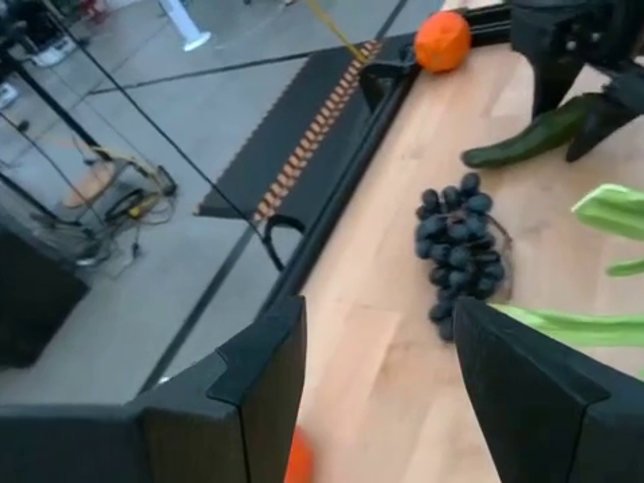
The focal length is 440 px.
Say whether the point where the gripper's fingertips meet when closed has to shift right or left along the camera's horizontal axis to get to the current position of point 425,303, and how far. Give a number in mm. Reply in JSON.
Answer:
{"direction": "right", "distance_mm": 74}

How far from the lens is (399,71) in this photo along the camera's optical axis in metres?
0.580

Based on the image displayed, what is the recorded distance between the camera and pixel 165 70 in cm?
417.5

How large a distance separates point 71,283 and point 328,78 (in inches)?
71.95

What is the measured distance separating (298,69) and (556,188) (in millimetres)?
2804

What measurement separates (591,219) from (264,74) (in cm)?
324.4

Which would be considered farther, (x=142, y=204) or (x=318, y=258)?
(x=142, y=204)

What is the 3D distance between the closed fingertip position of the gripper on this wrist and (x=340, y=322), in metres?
0.286

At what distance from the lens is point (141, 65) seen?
4.605 meters

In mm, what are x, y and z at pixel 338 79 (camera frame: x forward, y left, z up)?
(2580, -102, 958)

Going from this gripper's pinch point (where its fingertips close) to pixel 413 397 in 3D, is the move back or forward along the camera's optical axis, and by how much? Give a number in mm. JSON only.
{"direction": "forward", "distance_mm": 209}

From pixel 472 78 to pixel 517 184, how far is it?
0.202 m

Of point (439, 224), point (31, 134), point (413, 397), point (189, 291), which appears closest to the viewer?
point (413, 397)

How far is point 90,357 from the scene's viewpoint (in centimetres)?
194.4

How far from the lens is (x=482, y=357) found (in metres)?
0.086

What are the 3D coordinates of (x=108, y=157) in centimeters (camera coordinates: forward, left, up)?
(289.5, 140.0, 54.9)

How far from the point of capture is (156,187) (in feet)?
8.822

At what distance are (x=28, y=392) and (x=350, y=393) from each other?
218.4 centimetres

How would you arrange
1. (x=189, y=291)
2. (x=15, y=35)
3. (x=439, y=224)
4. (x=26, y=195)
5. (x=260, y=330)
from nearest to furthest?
1. (x=260, y=330)
2. (x=439, y=224)
3. (x=189, y=291)
4. (x=15, y=35)
5. (x=26, y=195)

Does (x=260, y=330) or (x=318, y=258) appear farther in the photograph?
(x=318, y=258)

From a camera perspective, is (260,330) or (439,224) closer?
(260,330)

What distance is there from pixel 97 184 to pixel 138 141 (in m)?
0.578

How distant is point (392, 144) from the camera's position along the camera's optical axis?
52.6 cm

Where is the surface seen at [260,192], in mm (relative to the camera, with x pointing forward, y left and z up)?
(2177, 301, 242)

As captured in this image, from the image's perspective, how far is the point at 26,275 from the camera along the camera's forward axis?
6.800 feet

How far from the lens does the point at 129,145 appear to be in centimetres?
321.9

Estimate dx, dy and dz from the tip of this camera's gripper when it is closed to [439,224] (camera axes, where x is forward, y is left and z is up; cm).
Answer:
(25.3, -8.4, 3.4)
